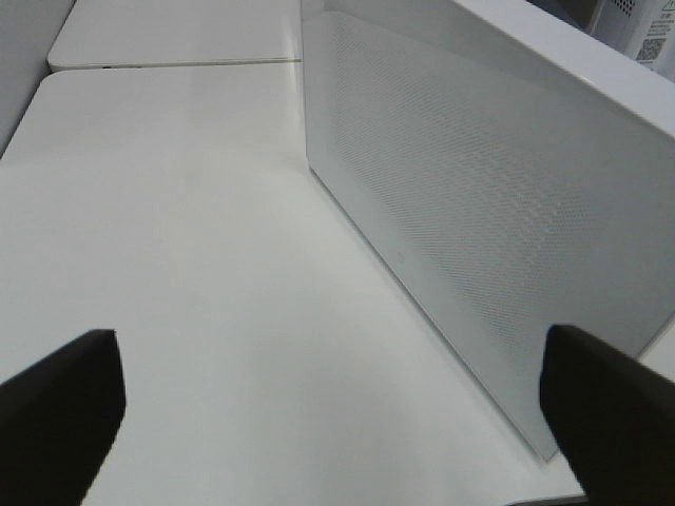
(1) In this picture, how far from the camera is the microwave door at pixel (x=485, y=242)?
A) 300 mm B) 566 mm
Solution: A
(2) Work out whether the point at (x=551, y=300) or the point at (x=354, y=236) is the more distant one.
A) the point at (x=354, y=236) B) the point at (x=551, y=300)
Solution: A
(3) How far is the point at (x=410, y=164) away from the microwave door at pixel (x=485, y=242)?
A) 229 mm B) 76 mm C) 132 mm
Solution: B
(4) Camera-to-point at (x=178, y=462) range?
A) 551 mm B) 896 mm C) 208 mm D) 339 mm
Solution: D
(5) how far the point at (x=200, y=269) from the point at (x=354, y=236)
A) 74 mm B) 254 mm C) 137 mm
Solution: C
(6) what depth is the point at (x=240, y=158) at
A) 154 mm B) 541 mm C) 1012 mm D) 289 mm
Solution: B
(7) Work out whether the point at (x=200, y=269) or the point at (x=410, y=164) is the more distant one.
A) the point at (x=410, y=164) B) the point at (x=200, y=269)
Solution: B
(8) Q: distance between the point at (x=240, y=158) and the point at (x=178, y=462)?
A) 150 mm B) 608 mm C) 74 mm D) 302 mm
Solution: D
